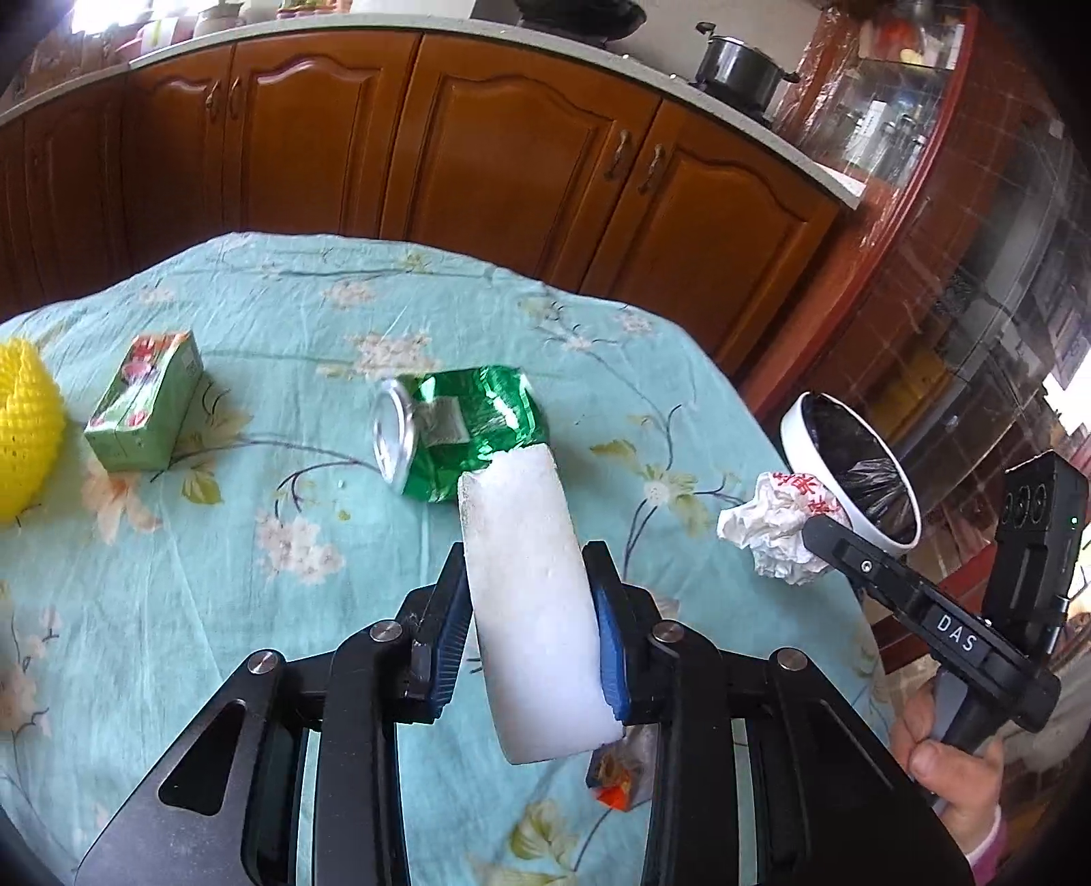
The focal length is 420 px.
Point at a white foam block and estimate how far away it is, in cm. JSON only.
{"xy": [528, 580], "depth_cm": 9.0}
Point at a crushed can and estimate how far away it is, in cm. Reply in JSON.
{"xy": [457, 433], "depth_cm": 20.5}
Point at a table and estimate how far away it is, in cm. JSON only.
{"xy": [204, 580], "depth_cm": 13.8}
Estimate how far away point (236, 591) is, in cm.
14.2
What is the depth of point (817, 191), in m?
0.592
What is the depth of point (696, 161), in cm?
61.7
